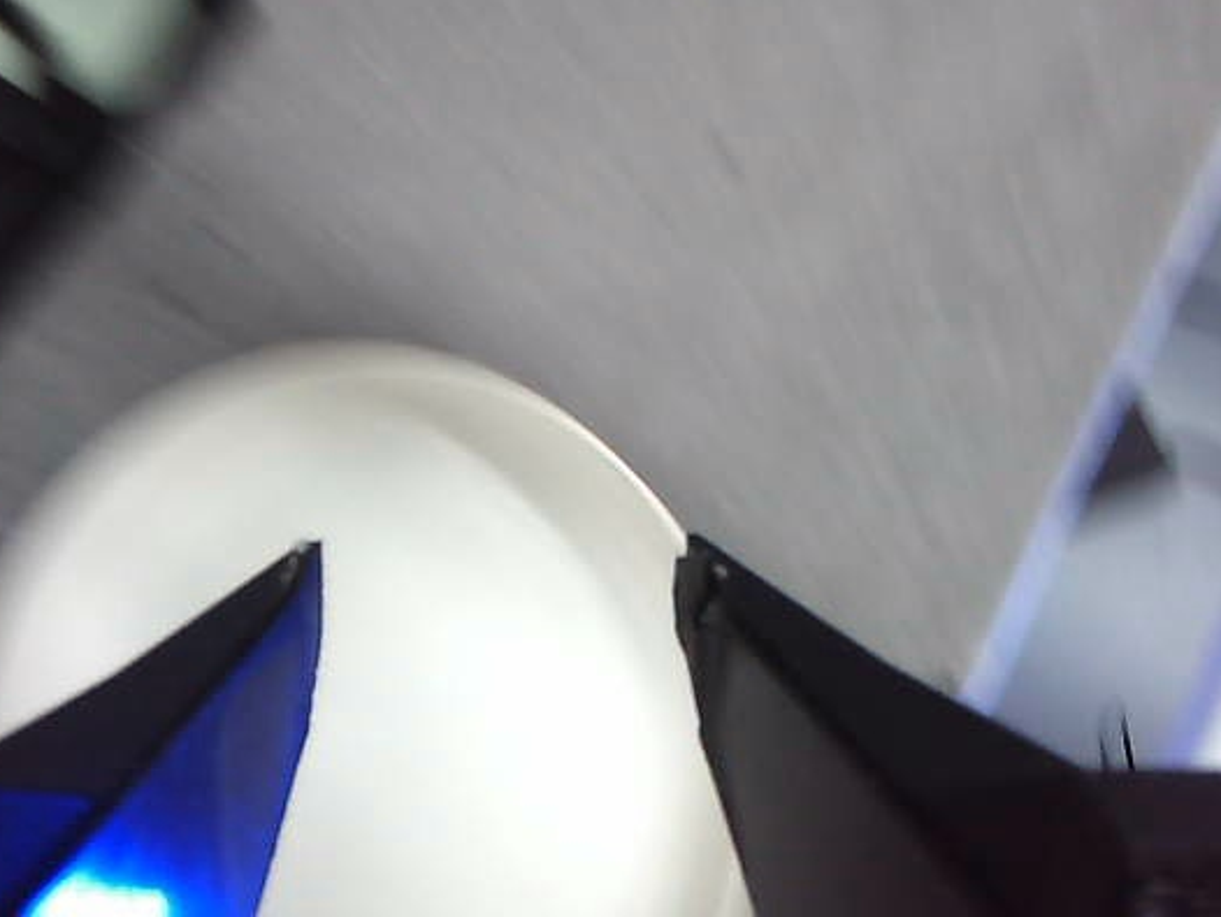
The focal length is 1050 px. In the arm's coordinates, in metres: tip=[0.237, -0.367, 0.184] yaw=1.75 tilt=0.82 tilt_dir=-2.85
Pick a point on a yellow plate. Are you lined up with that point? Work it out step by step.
Yellow plate: pixel (367, 477)
Spot straight below the gripper: (579, 736)
Gap right in the image ≈ -0.061 m
Gap up in the image ≈ 0.075 m
Image right, in the arm's axes = (cos(yaw), sin(yaw)) = (cos(1.75), sin(1.75)) = (-0.178, 0.984)
Image up, in the arm's axes = (-sin(yaw), cos(yaw)) = (-0.984, -0.178)
Move = gap right × image right + gap up × image up = -0.061 × (-0.178, 0.984) + 0.075 × (-0.984, -0.178) = (-0.063, -0.073) m
Goal = tip + move = (0.237, -0.367) + (-0.063, -0.073) = (0.174, -0.440) m
Length of the move = √((-0.063)² + (-0.073)²) = 0.096 m
Lined up (within 0.02 m)? 0.096 ≥ 0.02, so no
